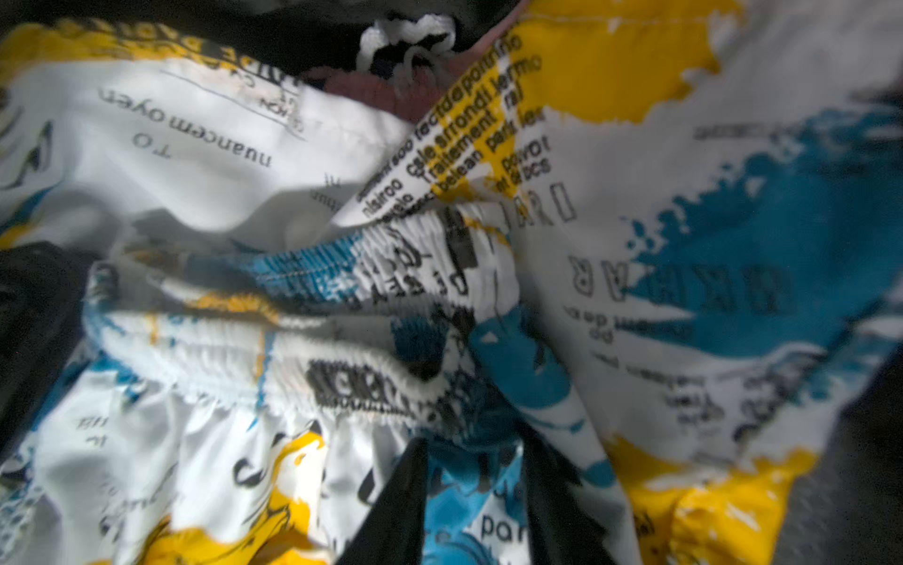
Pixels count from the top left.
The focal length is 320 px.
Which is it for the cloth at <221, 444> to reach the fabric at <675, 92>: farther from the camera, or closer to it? Closer
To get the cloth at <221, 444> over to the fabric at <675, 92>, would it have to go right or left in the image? Right
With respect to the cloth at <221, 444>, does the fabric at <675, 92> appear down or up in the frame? Up
